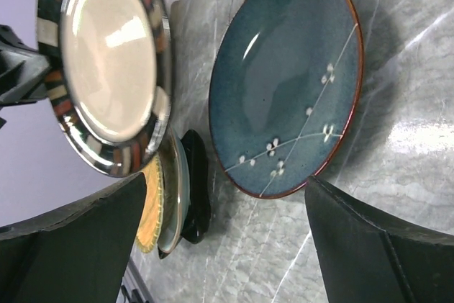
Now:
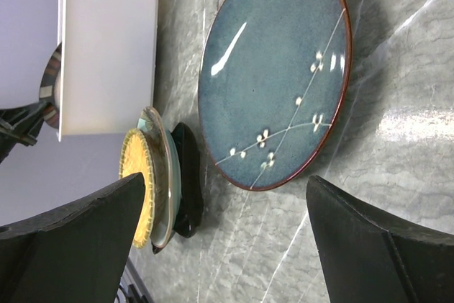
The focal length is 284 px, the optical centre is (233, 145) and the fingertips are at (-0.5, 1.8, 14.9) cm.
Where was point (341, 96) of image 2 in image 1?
[352, 107]
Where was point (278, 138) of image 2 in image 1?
[288, 147]
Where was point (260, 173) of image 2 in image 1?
[270, 181]
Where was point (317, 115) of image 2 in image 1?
[328, 126]
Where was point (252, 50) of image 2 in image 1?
[264, 61]
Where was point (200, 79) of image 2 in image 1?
[211, 88]
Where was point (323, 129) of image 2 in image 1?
[334, 140]
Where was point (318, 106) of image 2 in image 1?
[329, 117]
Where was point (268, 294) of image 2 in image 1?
[274, 301]
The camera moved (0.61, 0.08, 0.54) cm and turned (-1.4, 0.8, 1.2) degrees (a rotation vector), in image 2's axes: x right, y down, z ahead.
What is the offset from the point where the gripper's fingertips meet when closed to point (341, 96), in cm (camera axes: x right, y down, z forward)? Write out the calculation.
Same point in image 1: (352, 107)
Lens distortion: small
Without the rotation = (352, 107) rotated by (1.4, -0.8, -1.2) degrees = (347, 98)
Parallax in x = 347 - 341 = 6 px, too small to triangulate
Depth ≈ 18.3 cm
Right of the camera = (x - centre x) · depth / focal length = (341 - 233) · 18.3 / 284 = 7.0 cm
Down from the camera = (y - centre y) · depth / focal length = (96 - 145) · 18.3 / 284 = -3.2 cm
Offset = (right, down, depth) - fingertips = (7.0, -3.2, 18.3) - (-0.5, 1.8, 14.9) = (7.5, -5.0, 3.4) cm
If I closed now, would that point be between the fingertips? no
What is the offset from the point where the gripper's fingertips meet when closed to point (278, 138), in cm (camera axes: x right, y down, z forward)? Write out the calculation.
Same point in image 1: (288, 147)
Lens distortion: small
Without the rotation = (288, 147) rotated by (1.4, -0.8, -1.2) degrees = (284, 139)
Parallax in x = 284 - 278 = 6 px, too small to triangulate
Depth ≈ 25.8 cm
Right of the camera = (x - centre x) · depth / focal length = (278 - 233) · 25.8 / 284 = 4.1 cm
Down from the camera = (y - centre y) · depth / focal length = (138 - 145) · 25.8 / 284 = -0.6 cm
Offset = (right, down, depth) - fingertips = (4.1, -0.6, 25.8) - (-0.5, 1.8, 14.9) = (4.6, -2.4, 10.9) cm
If I closed now, would that point be between the fingertips? no
